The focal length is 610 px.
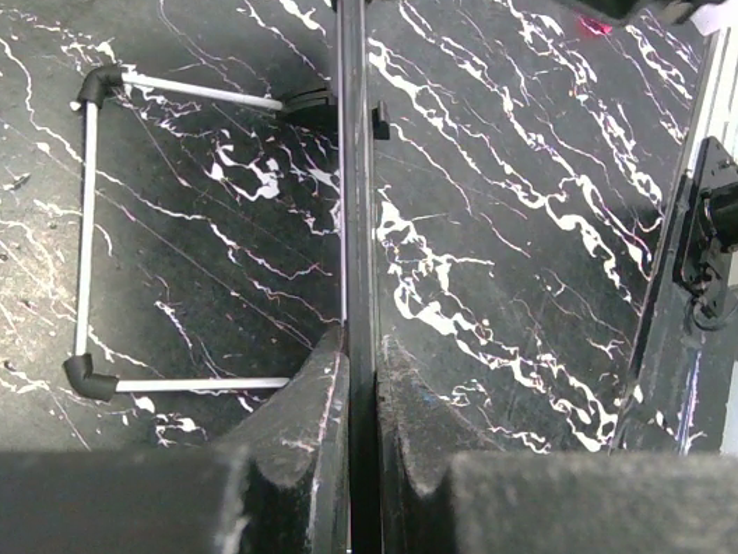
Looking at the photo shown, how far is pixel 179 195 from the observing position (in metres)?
0.308

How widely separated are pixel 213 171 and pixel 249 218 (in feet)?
0.103

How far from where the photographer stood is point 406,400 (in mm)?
99

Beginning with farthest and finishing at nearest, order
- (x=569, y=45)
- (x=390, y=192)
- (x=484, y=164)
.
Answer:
(x=569, y=45) → (x=484, y=164) → (x=390, y=192)

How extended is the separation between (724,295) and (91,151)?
0.559 m

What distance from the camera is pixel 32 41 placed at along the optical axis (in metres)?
0.285

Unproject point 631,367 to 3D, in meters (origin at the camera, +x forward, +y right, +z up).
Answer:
(0.480, 0.209, -0.072)

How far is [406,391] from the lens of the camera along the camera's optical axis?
10.4 cm

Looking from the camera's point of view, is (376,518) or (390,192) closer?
(376,518)

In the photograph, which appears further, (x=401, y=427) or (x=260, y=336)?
(x=260, y=336)

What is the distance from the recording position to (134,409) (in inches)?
10.82

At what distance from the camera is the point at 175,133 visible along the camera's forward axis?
1.032 ft

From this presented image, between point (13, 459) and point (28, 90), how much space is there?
0.297m

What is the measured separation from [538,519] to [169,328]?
11.05 inches

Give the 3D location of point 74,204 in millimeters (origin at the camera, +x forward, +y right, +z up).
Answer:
(279, -136, 33)

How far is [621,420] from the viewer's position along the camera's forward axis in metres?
0.459

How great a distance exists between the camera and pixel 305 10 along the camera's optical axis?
14.93 inches
